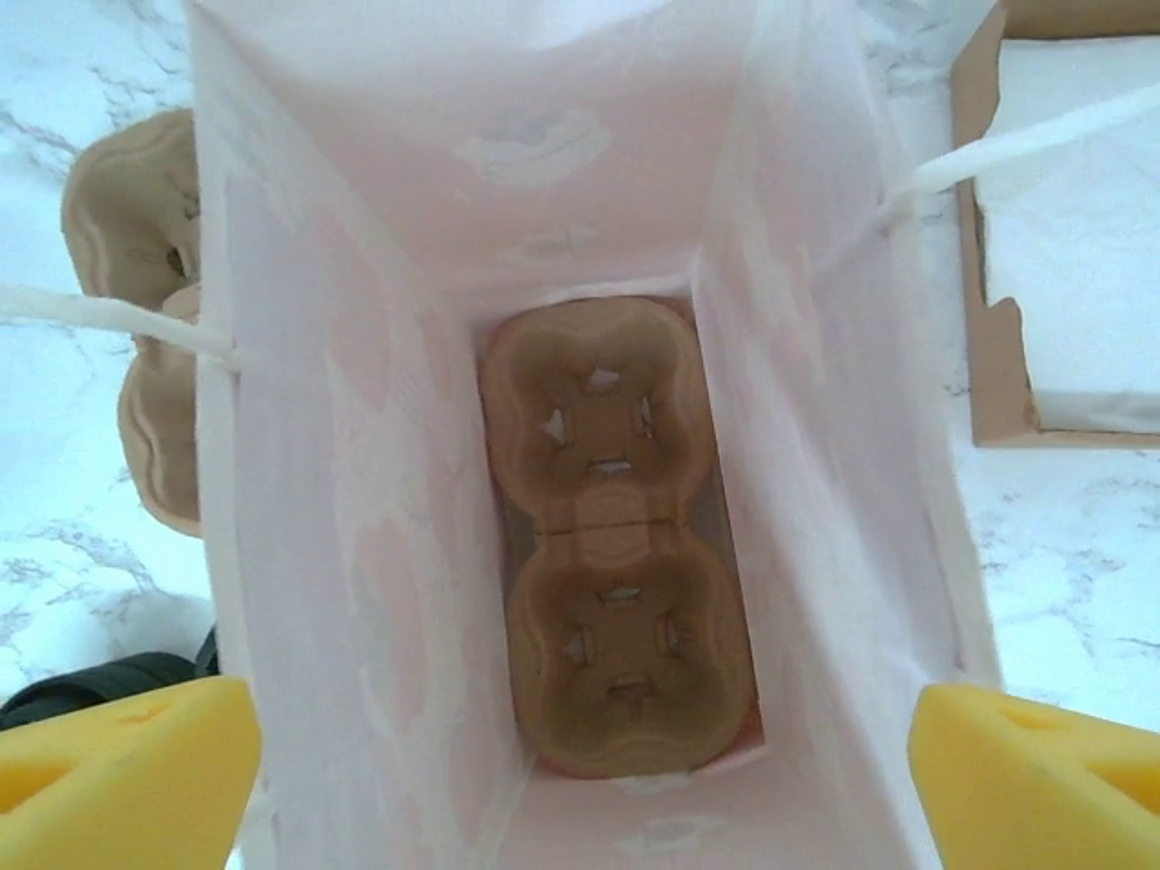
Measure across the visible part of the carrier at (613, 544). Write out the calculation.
Actual size ≈ 20.9 cm
Opposite edges: (578, 302), (646, 774)
Apparent size = √((646 − 578)² + (774 − 302)²) = 477 px
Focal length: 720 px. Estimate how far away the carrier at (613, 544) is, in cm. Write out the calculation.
Depth = focal length × actual size / apparent size = 720 × 20.9 / 477 = 31.5 cm
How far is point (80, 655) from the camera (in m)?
0.39
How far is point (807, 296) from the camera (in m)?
0.16
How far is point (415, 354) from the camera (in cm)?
23.5
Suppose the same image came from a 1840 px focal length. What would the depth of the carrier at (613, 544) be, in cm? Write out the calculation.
Depth = focal length × actual size / apparent size = 1840 × 20.9 / 477 = 80.6 cm
